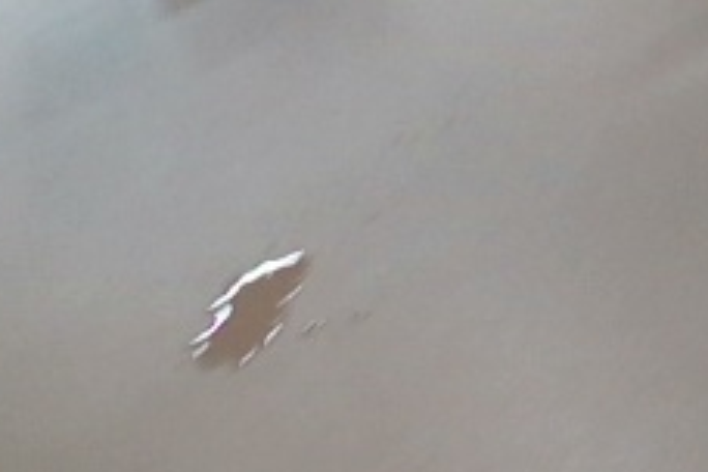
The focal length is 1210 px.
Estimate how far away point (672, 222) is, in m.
0.565
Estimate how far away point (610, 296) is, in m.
0.539
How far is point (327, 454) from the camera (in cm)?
52.5
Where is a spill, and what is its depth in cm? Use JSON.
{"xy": [253, 312], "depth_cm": 64.3}
